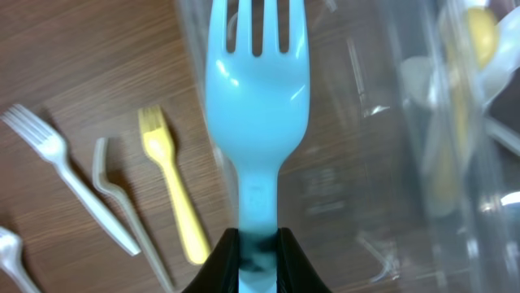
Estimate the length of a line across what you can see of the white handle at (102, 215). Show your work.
True size: about 11.9 cm
Edge pixels: (57, 164), (136, 254)
Size in pixels = sqrt((136 - 57)^2 + (254 - 164)^2) = 120 px
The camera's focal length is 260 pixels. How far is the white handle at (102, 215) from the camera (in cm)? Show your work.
Distance from the camera = focal length * true size / size in pixels = 260 * 11.9 / 120 = 25.8 cm
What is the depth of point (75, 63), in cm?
25.2
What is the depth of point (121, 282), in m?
0.270
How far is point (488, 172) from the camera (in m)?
0.243
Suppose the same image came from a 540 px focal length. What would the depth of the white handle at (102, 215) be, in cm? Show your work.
Distance from the camera = focal length * true size / size in pixels = 540 * 11.9 / 120 = 53.5 cm
